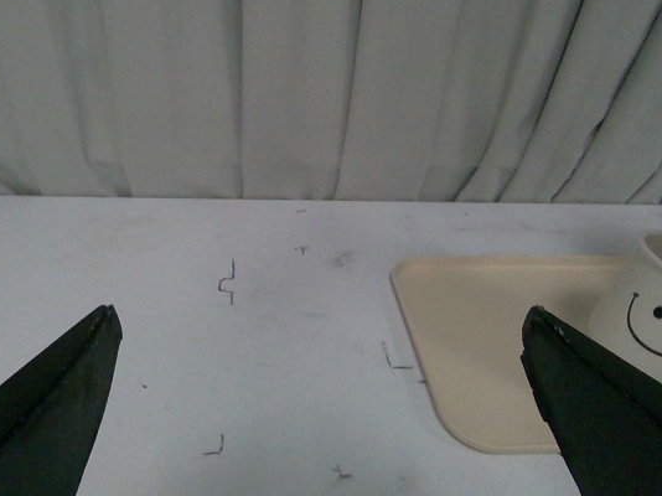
How far does the camera sit from the mug?
I'd estimate 14.4 inches.

Tell me whether the mug is left or right of the end effector.
Pretty sure it's right.

Teleop check: in the wrist view, should I jog up or down to line up with the mug, and how far?
Should be 7.4 inches down.

